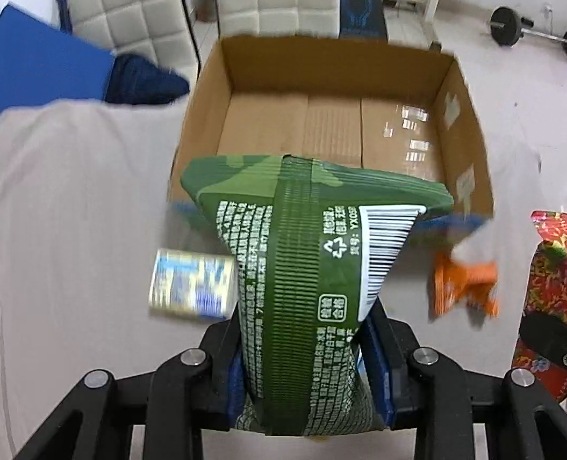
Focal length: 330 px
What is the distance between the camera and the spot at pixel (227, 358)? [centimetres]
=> 7.9 centimetres
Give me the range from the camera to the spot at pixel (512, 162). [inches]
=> 15.9 inches
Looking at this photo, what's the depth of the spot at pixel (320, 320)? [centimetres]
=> 7.5 centimetres
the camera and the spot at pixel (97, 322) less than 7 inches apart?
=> No
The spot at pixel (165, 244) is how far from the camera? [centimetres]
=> 38.1 centimetres
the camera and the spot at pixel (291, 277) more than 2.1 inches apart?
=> Yes
